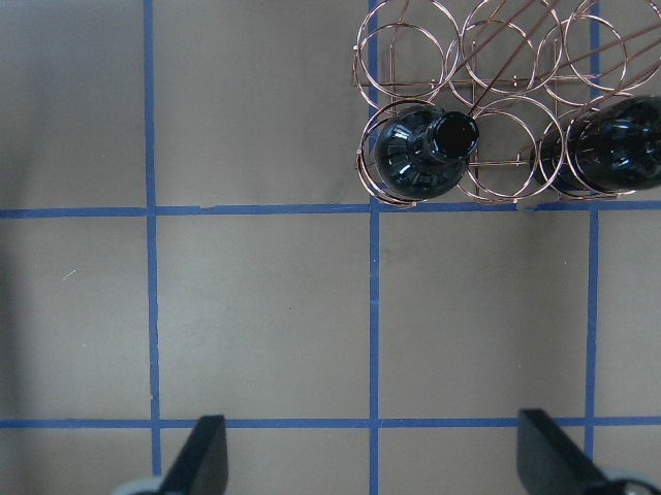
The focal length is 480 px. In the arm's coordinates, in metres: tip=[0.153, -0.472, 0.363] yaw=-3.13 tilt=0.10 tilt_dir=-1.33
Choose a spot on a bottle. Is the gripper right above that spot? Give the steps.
Bottle: pixel (426, 144)
Spot straight below the gripper: (353, 302)
Error right in the image ~ 0.041 m
Error up in the image ~ 0.120 m
Image right, in the arm's axes = (cos(yaw), sin(yaw)) = (cos(-3.13), sin(-3.13)) = (-1.000, -0.012)
Image up, in the arm's axes = (-sin(yaw), cos(yaw)) = (0.012, -1.000)
Move = error right * image right + error up * image up = 0.041 * (-1.000, -0.012) + 0.120 * (0.012, -1.000) = (-0.040, -0.120) m
Target = tip + move = (0.153, -0.472) + (-0.040, -0.120) = (0.113, -0.592) m
Length of the move = sqrt((-0.040)**2 + (-0.120)**2) = 0.126 m
Lined up (within 0.02 m)? 0.126 >= 0.02, so no
